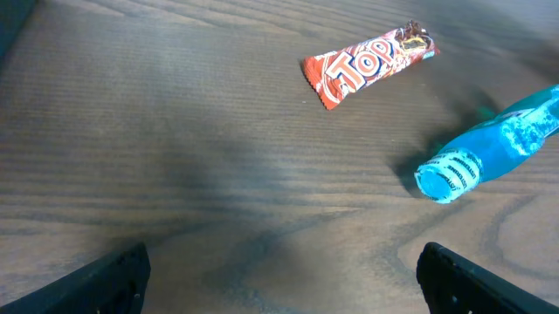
[request] Given the gripper's current pointing direction, how far ahead of the fingertips is the bottle? Roughly is fine.
[reply] ~12 centimetres
[request] How should I move, left or right, to get my gripper in line with the bottle?
[reply] Right
